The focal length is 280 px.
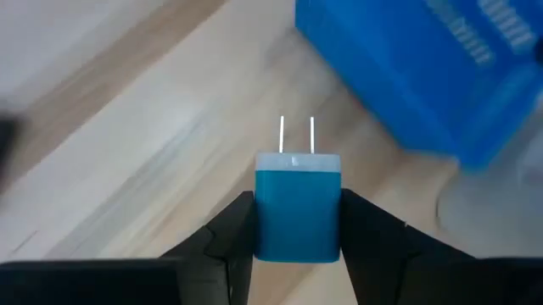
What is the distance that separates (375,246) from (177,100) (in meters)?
0.156

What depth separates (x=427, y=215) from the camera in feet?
0.674

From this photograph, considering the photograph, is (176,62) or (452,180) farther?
(452,180)

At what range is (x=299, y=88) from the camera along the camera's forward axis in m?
0.197

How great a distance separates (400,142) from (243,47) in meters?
0.131

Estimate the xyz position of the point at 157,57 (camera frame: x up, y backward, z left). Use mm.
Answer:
(66, -183, 78)

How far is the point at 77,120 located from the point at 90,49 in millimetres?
47

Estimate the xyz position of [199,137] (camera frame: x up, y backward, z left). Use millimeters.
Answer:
(12, -183, 49)

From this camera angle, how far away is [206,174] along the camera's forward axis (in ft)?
0.599

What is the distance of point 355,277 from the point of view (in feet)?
0.277

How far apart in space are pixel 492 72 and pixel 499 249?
5.32 inches

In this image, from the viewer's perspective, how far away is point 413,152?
207 mm

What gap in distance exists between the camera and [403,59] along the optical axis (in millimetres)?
210

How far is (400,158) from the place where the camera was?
20.5 cm

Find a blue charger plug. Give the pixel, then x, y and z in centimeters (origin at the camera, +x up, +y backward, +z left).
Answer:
[296,204], at (-1.7, -9.3, -0.8)

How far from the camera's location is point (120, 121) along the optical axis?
0.578 ft

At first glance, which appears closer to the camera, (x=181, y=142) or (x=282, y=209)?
(x=282, y=209)
